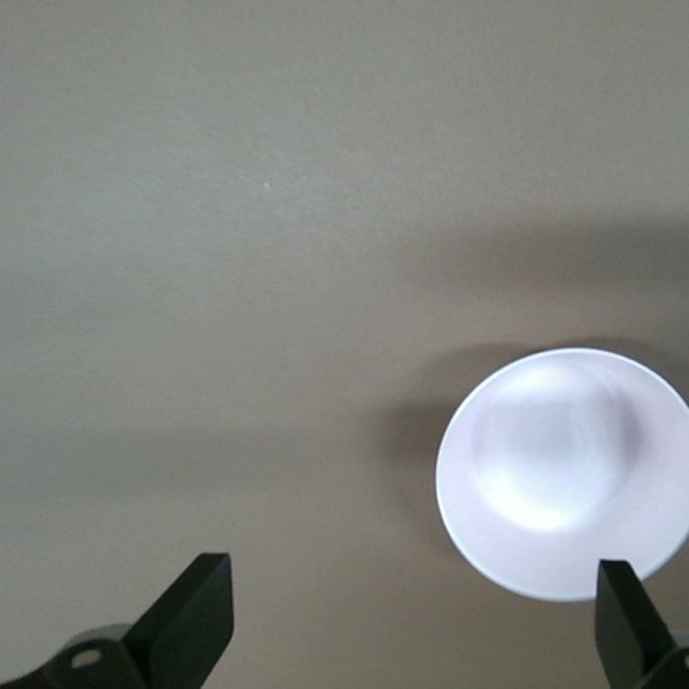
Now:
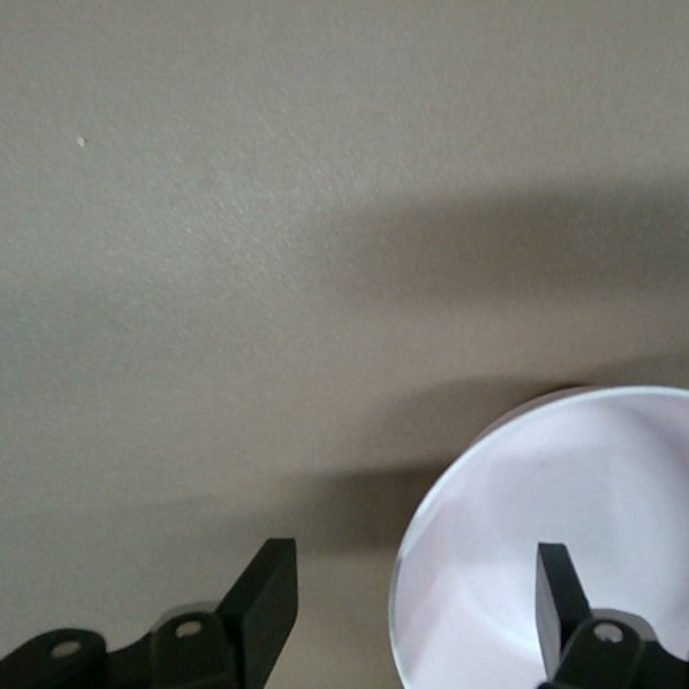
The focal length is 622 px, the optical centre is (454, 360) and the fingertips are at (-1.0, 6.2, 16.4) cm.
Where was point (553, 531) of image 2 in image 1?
[534, 443]
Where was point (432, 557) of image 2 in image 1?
[457, 449]
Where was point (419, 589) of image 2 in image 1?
[450, 472]
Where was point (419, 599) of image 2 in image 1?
[450, 478]
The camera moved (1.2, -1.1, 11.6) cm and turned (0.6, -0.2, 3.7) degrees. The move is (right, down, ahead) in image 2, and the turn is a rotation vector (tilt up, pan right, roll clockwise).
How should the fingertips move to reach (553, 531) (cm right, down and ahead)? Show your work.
Same point in image 1: (534, 443)
Lens distortion: small
With the camera's turn undone = (534, 443) rotated by (-0.6, 0.2, -3.7) degrees = (542, 444)
Disparity in y = 444 - 531 = -87 px
Pixels from centre = 444 - 360 = 84 px
Depth = (focal length * move down - pixels from centre * move ahead) / disparity = (622 * (-1.1) - 84 * 11.6) / (-87) = (-684.2 - 974.4) / (-87) = -1658.6 / (-87) = 19.1 cm
Right of the camera = (x - centre x) * depth / focal length = (553 - 454) * 19.1 / 622 = 3.0 cm
Down from the camera = (y - centre y) * depth / focal length = (531 - 360) * 19.1 / 622 = 5.3 cm
Offset = (right, down, depth) - fingertips = (3.0, 5.3, 19.1) - (-1.0, 6.2, 16.4) = (4.0, -0.9, 2.7) cm
Between the fingers? no
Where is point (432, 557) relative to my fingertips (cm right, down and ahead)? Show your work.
Same point in image 1: (457, 449)
Lens distortion: small
With the camera's turn undone = (457, 449) rotated by (-0.6, 0.2, -3.7) degrees = (465, 455)
Disparity in y = 455 - 557 = -102 px
Pixels from centre = 455 - 360 = 95 px
Depth = (focal length * move down - pixels from centre * move ahead) / disparity = (622 * (-1.1) - 95 * 11.6) / (-102) = (-684.2 - 1102) / (-102) = -1786.2 / (-102) = 17.5 cm
Right of the camera = (x - centre x) * depth / focal length = (432 - 454) * 17.5 / 622 = -0.6 cm
Down from the camera = (y - centre y) * depth / focal length = (557 - 360) * 17.5 / 622 = 5.5 cm
Offset = (right, down, depth) - fingertips = (-0.6, 5.5, 17.5) - (-1.0, 6.2, 16.4) = (0.4, -0.7, 1.1) cm
Between the fingers? maybe
